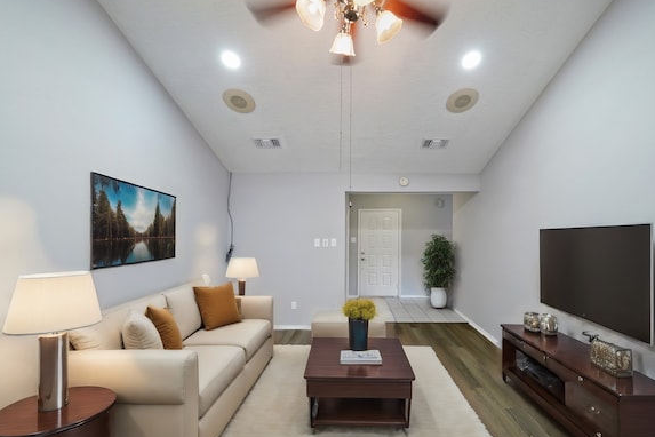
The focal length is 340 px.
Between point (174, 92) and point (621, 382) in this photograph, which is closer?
point (621, 382)

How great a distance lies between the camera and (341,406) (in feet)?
7.83

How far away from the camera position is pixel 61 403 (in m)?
1.55

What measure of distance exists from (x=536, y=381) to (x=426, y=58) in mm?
2786

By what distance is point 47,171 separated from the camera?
80.2 inches

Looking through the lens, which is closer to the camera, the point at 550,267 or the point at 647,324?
the point at 647,324

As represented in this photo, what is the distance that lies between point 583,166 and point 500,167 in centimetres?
148

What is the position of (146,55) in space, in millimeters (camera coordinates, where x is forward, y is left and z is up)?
(2956, 1523, 1372)

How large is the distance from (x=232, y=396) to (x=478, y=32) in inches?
131

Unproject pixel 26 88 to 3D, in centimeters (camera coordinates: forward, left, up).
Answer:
(192, 164, 70)

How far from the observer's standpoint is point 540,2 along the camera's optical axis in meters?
2.45

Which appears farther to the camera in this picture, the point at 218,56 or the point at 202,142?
the point at 202,142

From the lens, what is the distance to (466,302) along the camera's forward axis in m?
5.28

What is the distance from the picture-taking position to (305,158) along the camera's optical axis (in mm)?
4564

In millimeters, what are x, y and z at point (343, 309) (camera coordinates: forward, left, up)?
(2643, -128, -718)

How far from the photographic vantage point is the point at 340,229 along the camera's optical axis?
15.9 ft

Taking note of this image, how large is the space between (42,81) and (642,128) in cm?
366

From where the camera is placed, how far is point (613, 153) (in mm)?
2373

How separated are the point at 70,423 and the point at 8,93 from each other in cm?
165

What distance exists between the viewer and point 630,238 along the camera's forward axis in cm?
207

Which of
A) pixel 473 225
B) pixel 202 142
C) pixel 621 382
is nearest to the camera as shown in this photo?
pixel 621 382

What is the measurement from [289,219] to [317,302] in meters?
1.26

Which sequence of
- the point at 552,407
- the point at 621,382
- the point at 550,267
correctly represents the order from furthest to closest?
the point at 550,267, the point at 552,407, the point at 621,382
